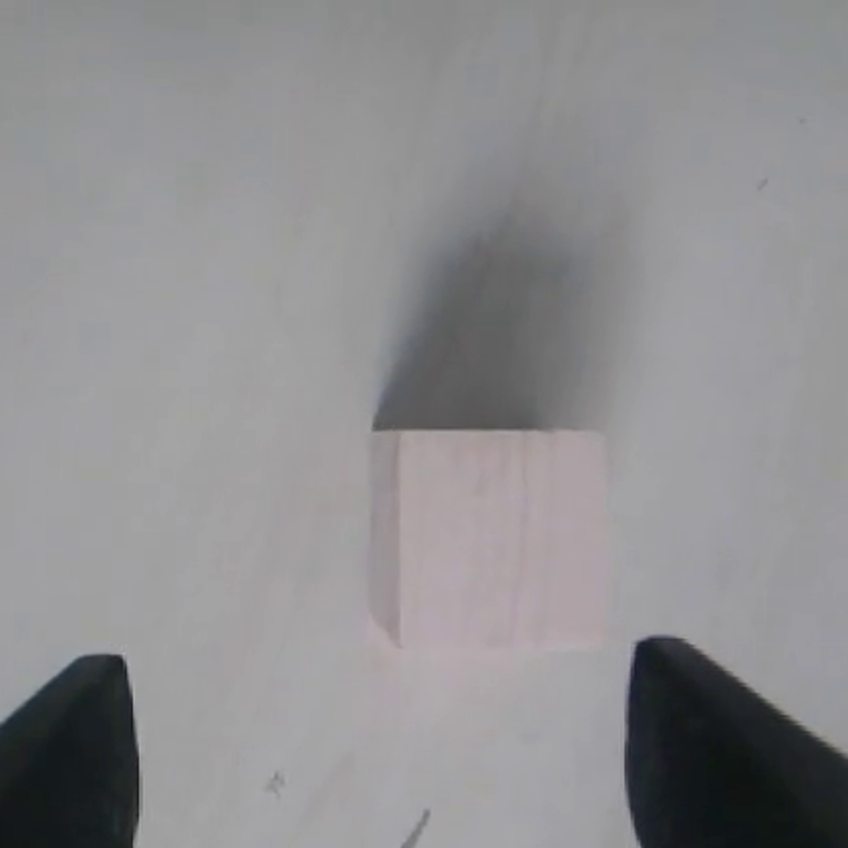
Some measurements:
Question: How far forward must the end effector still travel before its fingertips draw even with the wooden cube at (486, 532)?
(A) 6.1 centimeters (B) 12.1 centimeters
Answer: (A)

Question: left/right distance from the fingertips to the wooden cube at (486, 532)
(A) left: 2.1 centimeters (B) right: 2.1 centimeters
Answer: (B)

